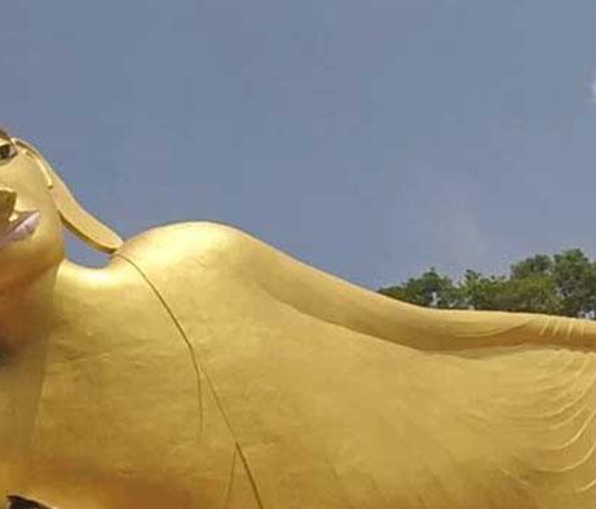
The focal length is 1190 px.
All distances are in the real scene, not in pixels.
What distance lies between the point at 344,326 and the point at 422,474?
1.82 m

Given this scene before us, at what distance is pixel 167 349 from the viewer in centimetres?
1180

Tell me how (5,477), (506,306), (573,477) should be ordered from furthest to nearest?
(506,306), (573,477), (5,477)

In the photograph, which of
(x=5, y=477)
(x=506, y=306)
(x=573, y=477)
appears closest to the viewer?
(x=5, y=477)

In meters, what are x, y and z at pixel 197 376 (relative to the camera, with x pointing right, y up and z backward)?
(-1.00, -1.21, -11.80)

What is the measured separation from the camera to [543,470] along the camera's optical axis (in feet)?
43.6

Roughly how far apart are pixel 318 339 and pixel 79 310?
2.61 m

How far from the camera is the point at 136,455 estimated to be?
11354mm

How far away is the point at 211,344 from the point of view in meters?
12.0

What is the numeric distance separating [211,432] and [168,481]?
0.64m

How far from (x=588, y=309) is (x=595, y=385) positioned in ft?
71.9

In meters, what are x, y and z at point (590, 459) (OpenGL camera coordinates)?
(3.28, -2.30, -13.60)

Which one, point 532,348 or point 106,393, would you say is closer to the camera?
point 106,393

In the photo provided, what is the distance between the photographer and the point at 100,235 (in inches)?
516

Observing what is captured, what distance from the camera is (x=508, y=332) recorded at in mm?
14090

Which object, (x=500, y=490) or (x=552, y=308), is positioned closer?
(x=500, y=490)

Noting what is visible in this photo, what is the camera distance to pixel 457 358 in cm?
1370

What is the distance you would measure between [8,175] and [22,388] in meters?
2.16

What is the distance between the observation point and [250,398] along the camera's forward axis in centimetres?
1192

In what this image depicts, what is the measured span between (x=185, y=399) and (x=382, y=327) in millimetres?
2719

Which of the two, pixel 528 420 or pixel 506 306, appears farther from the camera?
pixel 506 306

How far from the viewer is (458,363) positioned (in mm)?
13648

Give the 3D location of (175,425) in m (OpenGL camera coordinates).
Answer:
(-1.20, -1.67, -11.54)
